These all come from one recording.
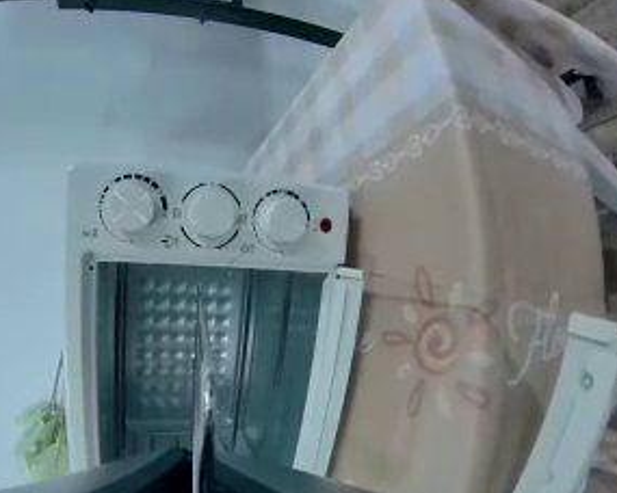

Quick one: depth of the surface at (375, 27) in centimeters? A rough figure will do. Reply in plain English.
Along the camera's viewing axis, the surface at (375, 27) is 32 centimeters out.
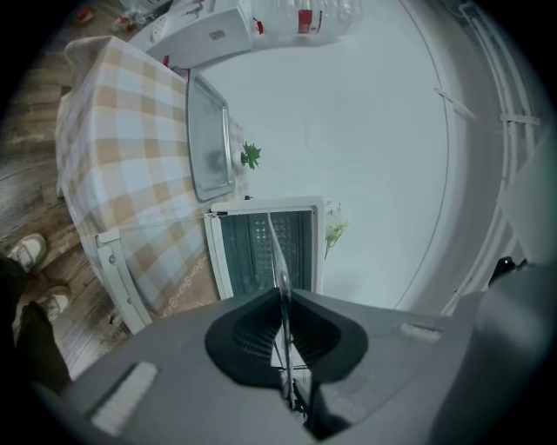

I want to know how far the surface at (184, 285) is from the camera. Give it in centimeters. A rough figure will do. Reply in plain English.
The surface at (184, 285) has a depth from the camera of 20 centimeters.
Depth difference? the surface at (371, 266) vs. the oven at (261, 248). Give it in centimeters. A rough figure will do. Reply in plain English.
Compared with the oven at (261, 248), the surface at (371, 266) is farther from the lens by 25 centimeters.
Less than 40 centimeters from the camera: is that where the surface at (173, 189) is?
yes
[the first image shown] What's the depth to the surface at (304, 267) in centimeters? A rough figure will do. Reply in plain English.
The camera's distance to the surface at (304, 267) comes out to 30 centimeters.
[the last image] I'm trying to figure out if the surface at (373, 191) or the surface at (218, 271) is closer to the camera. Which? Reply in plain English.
Between the surface at (373, 191) and the surface at (218, 271), the one more in the foreground is the surface at (218, 271).
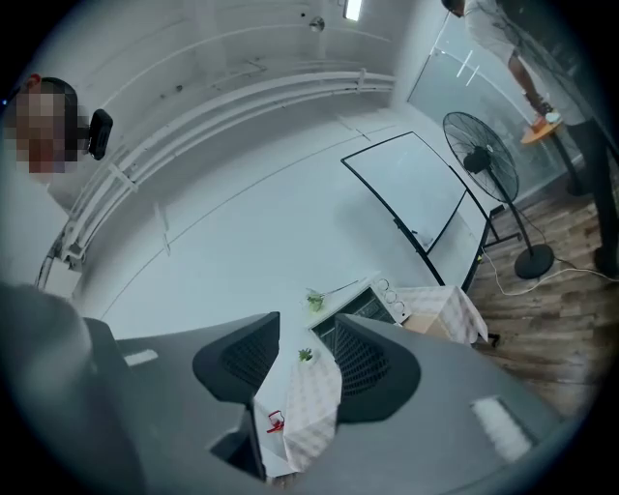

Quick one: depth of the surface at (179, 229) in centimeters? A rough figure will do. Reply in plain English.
Relative to the camera, the surface at (179, 229) sits at a depth of 108 centimeters.
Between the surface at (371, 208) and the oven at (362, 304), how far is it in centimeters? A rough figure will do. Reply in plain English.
Measured in 3D, the distance from the oven at (362, 304) to the surface at (371, 208) is 90 centimeters.
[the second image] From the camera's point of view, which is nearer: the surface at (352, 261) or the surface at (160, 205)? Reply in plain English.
Of the surface at (352, 261) and the surface at (160, 205), the one in front from the camera's view is the surface at (160, 205).
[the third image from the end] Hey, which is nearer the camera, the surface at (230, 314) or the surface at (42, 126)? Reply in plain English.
Depth-wise, of the surface at (230, 314) and the surface at (42, 126), the nearer is the surface at (230, 314).
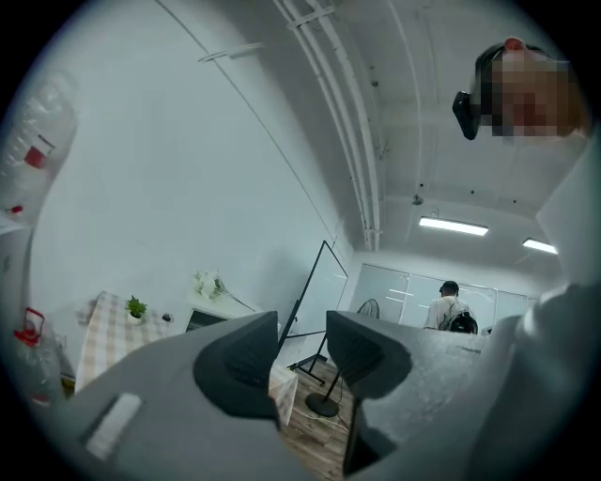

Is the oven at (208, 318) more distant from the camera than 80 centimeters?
no
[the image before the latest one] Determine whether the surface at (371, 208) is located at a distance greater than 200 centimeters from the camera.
no
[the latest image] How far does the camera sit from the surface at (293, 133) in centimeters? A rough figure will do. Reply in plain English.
The distance from the camera to the surface at (293, 133) is 114 centimeters.
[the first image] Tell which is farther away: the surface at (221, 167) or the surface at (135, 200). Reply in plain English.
Depth comparison of the surface at (221, 167) and the surface at (135, 200): the farther is the surface at (221, 167).
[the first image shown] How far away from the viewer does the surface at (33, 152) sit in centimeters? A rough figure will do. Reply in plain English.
The surface at (33, 152) has a depth from the camera of 56 centimeters.
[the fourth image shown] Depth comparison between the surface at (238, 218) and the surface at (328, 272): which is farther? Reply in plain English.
Of the surface at (238, 218) and the surface at (328, 272), the more remote from the camera is the surface at (328, 272).
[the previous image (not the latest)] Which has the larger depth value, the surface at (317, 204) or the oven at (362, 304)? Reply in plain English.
Of the surface at (317, 204) and the oven at (362, 304), the one sitting further away is the surface at (317, 204).
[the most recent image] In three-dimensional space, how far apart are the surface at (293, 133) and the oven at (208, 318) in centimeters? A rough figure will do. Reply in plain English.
The segment joining the surface at (293, 133) and the oven at (208, 318) has a length of 150 centimeters.
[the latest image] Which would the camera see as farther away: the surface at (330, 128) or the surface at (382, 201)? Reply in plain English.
Comparing how far the surface at (330, 128) and the surface at (382, 201) are from the camera, the farther is the surface at (382, 201).
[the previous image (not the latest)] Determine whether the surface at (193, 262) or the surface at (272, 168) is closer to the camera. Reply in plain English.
Weighing the surface at (193, 262) against the surface at (272, 168) for camera distance, the nearer is the surface at (193, 262).
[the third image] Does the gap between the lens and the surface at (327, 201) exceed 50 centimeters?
yes
